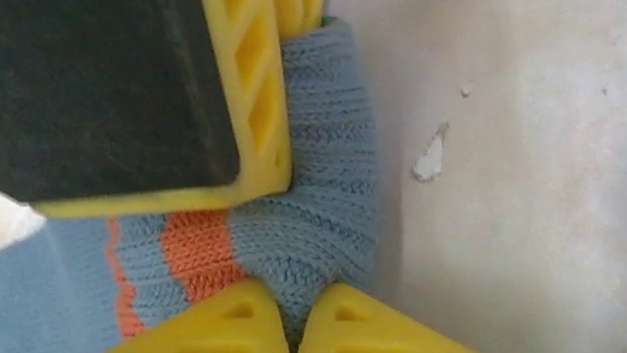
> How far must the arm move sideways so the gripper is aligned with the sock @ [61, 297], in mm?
57mm left, more or less.
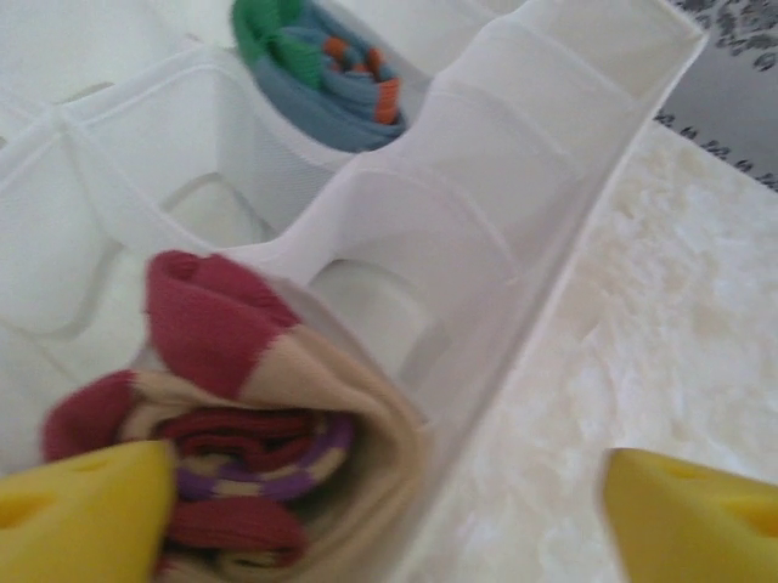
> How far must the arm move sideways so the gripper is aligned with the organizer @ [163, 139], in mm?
91mm left, more or less.
